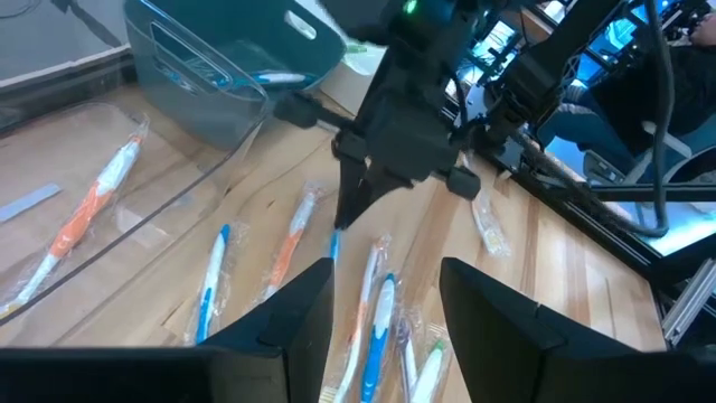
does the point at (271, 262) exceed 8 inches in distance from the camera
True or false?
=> True.
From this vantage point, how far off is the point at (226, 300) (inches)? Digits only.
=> 10.6
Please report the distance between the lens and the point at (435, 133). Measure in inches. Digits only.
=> 9.5
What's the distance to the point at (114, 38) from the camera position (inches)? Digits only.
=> 13.8
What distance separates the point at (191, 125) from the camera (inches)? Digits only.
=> 13.1
